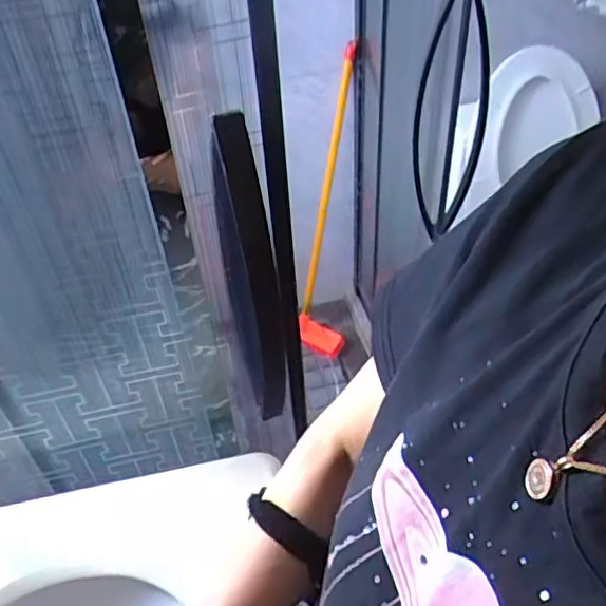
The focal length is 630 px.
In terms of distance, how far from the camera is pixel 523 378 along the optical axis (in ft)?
0.862

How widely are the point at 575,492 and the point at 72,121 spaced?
1.492 ft

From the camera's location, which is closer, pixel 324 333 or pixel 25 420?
pixel 25 420

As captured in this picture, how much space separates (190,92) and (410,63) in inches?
33.13

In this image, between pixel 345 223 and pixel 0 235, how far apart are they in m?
1.285

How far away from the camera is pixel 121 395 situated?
0.735m

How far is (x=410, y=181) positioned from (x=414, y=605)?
4.076 ft

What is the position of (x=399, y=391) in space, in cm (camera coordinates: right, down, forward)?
(5.3, 4.9, 34.8)

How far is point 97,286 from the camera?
62.3 centimetres

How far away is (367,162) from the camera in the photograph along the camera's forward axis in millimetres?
1693

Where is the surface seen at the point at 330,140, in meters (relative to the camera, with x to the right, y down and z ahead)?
(0.072, -0.420, 1.634)

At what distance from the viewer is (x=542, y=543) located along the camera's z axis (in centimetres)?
22.7

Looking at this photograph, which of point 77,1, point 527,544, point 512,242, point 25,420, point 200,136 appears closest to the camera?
point 527,544

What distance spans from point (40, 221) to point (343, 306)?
4.738 ft

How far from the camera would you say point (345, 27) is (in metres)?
1.444

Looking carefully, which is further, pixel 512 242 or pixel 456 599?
pixel 512 242

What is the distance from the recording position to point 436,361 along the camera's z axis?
321mm

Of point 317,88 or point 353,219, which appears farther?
point 353,219

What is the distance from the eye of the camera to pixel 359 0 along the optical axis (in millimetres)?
1432

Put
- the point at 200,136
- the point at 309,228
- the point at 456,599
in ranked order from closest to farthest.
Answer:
the point at 456,599
the point at 200,136
the point at 309,228

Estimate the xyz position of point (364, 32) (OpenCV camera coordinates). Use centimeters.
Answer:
(14.6, -64.2, 149.6)

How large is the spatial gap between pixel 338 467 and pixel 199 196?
11.51 inches

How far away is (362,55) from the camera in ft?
4.953
